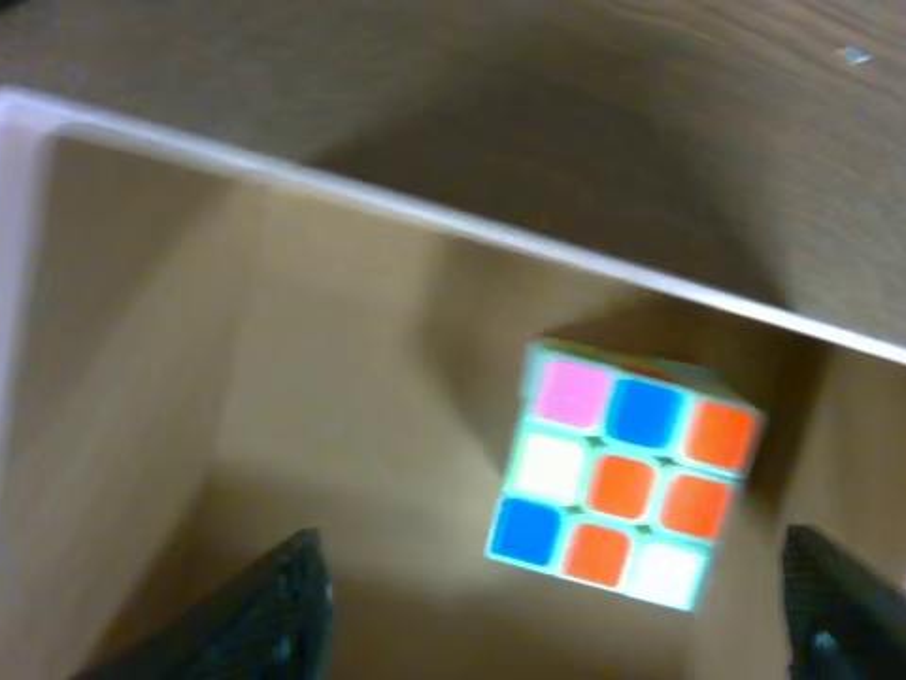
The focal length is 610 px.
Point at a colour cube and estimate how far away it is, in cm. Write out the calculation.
Position in the image: (638, 433)
Endpoints: (515, 444), (731, 498)
Apparent size = sqrt((731 - 515)**2 + (498 - 444)**2) = 223 px
True size ~ 5.7 cm
Depth = focal length * true size / apparent size = 610 * 5.7 / 223 = 15.6 cm
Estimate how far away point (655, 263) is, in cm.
20.6
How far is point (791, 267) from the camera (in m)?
0.205
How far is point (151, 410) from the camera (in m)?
0.170
